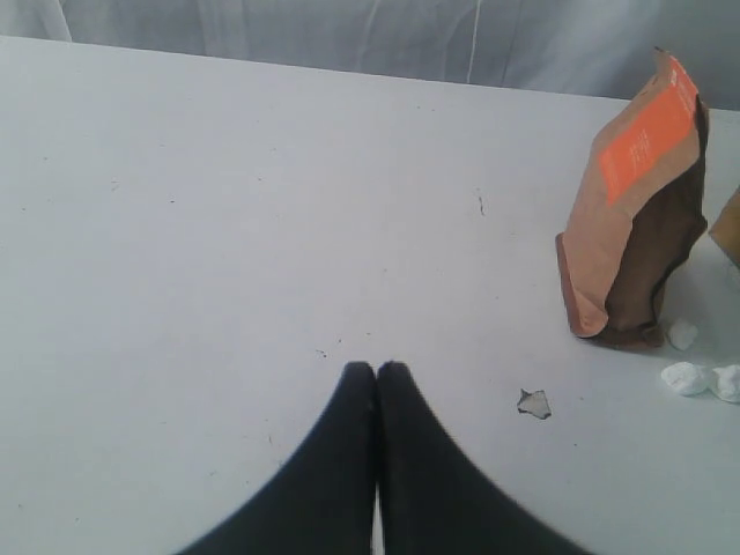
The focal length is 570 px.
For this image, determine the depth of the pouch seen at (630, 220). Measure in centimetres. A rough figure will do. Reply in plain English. The range from the camera to the pouch seen at (630, 220) is 34 cm.
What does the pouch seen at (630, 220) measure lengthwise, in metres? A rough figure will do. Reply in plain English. End to end, the pouch seen at (630, 220) spans about 0.18 m.
